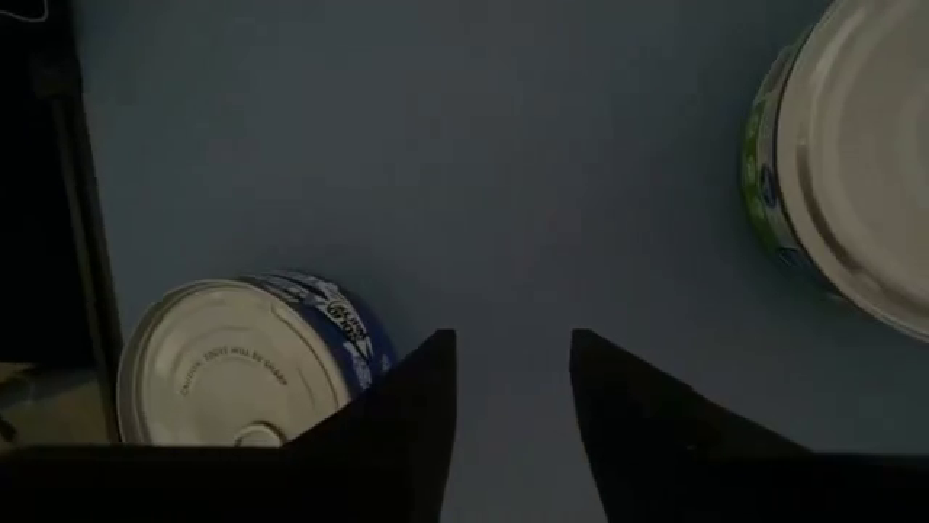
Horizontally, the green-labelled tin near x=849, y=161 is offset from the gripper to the right.
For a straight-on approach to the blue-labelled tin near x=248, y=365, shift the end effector 7.4 centimeters to the left and 1.9 centimeters down.
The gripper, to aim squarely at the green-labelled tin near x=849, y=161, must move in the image up.
